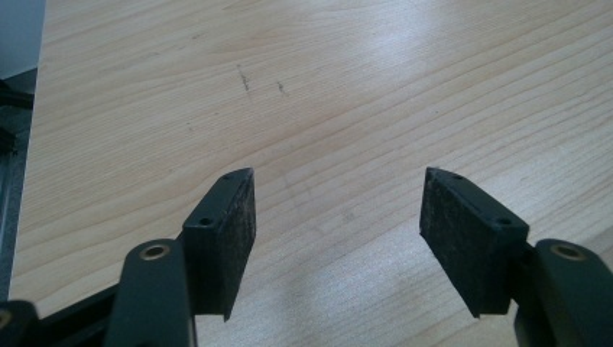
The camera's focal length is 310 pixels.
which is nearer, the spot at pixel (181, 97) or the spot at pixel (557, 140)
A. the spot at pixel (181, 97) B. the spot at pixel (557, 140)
B

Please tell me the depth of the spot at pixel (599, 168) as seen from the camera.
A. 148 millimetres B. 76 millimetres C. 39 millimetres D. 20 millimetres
A

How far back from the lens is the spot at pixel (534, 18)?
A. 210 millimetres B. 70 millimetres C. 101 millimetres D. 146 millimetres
A

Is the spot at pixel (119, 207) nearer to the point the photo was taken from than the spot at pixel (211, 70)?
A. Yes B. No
A

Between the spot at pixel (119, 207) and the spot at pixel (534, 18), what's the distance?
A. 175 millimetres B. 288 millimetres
B

